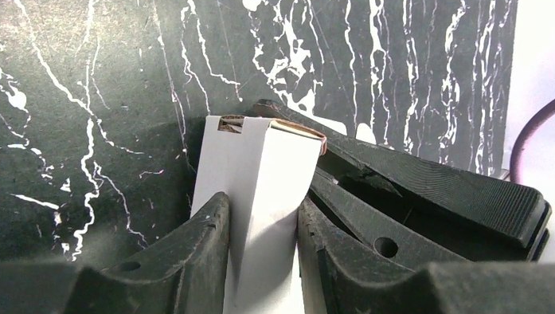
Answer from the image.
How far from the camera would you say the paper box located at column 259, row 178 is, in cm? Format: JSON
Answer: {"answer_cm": 12.5}
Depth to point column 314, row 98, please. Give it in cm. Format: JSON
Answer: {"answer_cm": 25.8}
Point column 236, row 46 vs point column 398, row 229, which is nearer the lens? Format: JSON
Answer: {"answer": "point column 398, row 229"}
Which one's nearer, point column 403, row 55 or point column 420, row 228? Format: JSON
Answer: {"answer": "point column 420, row 228"}
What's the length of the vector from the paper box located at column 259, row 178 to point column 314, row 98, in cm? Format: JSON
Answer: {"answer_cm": 14.6}
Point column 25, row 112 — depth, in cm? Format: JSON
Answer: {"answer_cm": 13.9}
